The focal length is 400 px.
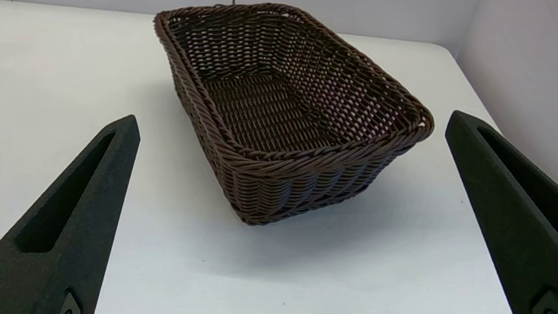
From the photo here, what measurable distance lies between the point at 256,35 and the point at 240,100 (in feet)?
0.30

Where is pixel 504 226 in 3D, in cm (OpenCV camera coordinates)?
(5.2, 1.6, 9.7)

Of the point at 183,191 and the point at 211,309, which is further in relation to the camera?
the point at 183,191

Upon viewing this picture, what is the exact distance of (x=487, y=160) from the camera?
0.10 metres

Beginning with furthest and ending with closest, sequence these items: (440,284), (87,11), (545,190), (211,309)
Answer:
(87,11) → (440,284) → (211,309) → (545,190)

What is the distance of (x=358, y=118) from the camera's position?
0.40 metres

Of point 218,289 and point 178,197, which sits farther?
point 178,197

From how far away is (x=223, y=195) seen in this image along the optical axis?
0.37 m

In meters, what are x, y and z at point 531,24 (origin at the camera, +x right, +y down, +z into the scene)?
(0.308, -0.163, 0.504)

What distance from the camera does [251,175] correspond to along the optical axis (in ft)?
0.92

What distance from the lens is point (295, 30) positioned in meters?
0.49

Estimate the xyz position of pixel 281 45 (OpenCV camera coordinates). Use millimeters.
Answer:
(2, -141, 506)

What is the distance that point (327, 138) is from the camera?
16.79 inches

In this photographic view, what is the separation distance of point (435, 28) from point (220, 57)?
37.4cm

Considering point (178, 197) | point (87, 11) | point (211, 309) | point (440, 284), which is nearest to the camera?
point (211, 309)

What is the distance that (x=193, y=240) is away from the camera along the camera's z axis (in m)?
0.33

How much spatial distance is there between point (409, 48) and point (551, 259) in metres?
0.63

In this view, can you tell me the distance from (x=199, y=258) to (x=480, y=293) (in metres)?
0.22

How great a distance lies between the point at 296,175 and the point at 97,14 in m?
0.54

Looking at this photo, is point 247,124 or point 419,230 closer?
point 419,230

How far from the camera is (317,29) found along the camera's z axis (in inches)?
17.94

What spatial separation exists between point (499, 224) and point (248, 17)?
0.44m

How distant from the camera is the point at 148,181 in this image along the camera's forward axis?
369 mm
